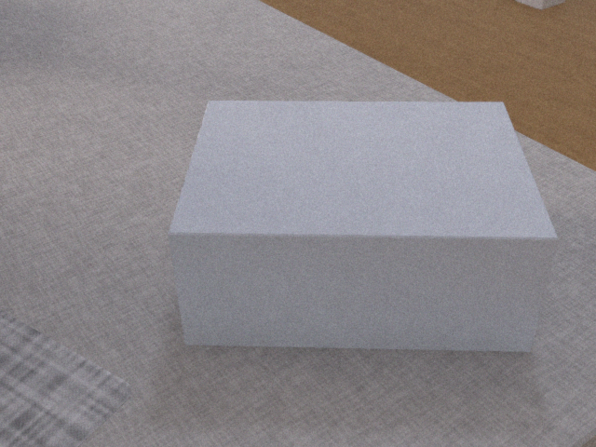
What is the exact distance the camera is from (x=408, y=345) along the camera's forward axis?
37.6cm

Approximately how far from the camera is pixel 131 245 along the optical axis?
45.3 centimetres

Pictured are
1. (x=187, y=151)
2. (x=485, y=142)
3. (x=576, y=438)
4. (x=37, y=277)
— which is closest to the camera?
(x=576, y=438)

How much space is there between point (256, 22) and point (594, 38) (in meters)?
2.483

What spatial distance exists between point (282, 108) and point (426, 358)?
0.171 metres

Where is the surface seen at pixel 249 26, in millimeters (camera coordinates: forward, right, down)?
(741, -51, -204)

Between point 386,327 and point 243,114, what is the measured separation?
155 millimetres

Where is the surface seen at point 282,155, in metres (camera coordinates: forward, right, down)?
(0.392, -0.008, -0.037)

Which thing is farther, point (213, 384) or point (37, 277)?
point (37, 277)

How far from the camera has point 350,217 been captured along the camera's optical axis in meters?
0.345

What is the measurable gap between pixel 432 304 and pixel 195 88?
1.156 ft

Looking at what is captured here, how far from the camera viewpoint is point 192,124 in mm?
577

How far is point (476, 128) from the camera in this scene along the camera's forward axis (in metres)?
0.411

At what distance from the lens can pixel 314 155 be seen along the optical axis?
1.281 ft

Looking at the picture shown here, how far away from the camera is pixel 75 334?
39.1cm

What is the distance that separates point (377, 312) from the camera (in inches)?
14.26

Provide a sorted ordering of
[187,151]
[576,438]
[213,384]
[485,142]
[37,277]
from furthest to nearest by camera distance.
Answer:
[187,151]
[37,277]
[485,142]
[213,384]
[576,438]

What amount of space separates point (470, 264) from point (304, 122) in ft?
0.449

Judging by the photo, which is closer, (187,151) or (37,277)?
(37,277)

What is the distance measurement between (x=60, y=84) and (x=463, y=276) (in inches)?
17.33

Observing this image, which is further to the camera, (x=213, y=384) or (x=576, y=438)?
(x=213, y=384)

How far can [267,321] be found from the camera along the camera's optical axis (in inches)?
14.54

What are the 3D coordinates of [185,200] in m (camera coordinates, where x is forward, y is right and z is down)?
(0.358, -0.056, -0.011)
